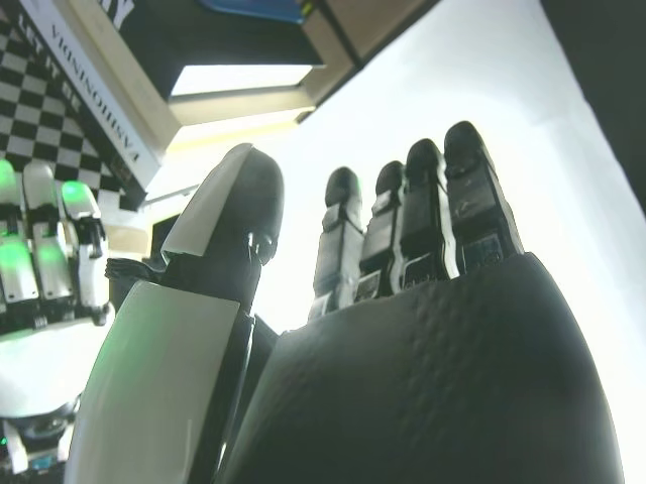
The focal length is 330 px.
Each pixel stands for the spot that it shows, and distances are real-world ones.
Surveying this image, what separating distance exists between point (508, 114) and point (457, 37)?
111mm

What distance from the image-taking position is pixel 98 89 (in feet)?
0.80

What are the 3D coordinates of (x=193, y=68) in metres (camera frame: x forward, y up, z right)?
(0.213, 0.122, -0.098)

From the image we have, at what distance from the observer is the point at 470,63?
0.41 metres

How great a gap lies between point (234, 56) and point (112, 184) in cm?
15.0

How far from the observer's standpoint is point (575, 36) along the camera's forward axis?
0.35m

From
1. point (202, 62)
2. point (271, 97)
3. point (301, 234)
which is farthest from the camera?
point (301, 234)

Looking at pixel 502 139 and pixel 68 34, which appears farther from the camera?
pixel 502 139

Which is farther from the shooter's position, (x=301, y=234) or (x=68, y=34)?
(x=301, y=234)

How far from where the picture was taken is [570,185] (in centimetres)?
41.6

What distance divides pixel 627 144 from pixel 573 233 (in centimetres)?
12.1

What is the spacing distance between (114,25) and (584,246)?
0.55m

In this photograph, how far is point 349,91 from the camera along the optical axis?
49.1 centimetres

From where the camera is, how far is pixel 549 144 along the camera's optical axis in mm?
406

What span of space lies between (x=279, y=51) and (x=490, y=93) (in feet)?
0.89

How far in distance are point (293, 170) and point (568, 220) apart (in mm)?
439

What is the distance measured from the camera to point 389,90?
0.47 m

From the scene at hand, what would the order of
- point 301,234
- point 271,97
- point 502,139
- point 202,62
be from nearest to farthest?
point 202,62 → point 271,97 → point 502,139 → point 301,234

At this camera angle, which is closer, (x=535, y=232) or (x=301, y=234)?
(x=535, y=232)

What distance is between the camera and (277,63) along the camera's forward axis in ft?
0.90

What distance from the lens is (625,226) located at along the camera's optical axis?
41.2cm

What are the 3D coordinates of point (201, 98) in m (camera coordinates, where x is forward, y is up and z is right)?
(0.253, 0.121, -0.110)

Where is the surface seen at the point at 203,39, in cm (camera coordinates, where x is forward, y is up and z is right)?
(22.5, 14.8, -9.7)
